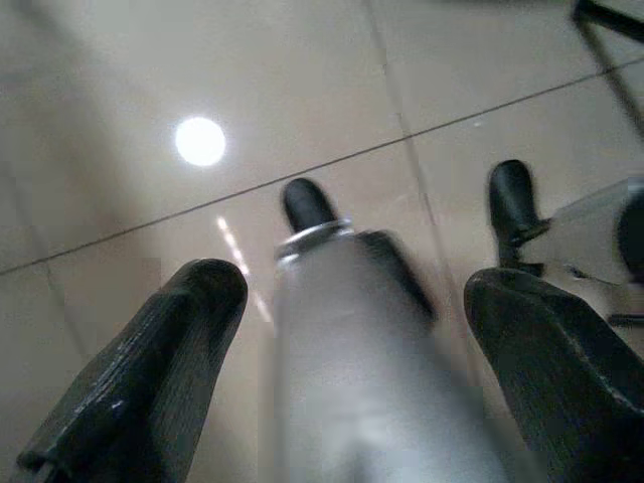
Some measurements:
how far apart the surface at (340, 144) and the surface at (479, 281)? 20.1 inches.
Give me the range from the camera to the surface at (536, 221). 22.9 inches.
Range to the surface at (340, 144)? 23.2 inches.
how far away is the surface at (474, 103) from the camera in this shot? 23.1 inches.
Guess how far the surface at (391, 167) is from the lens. 23.5 inches.
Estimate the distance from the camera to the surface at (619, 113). 23.6 inches.
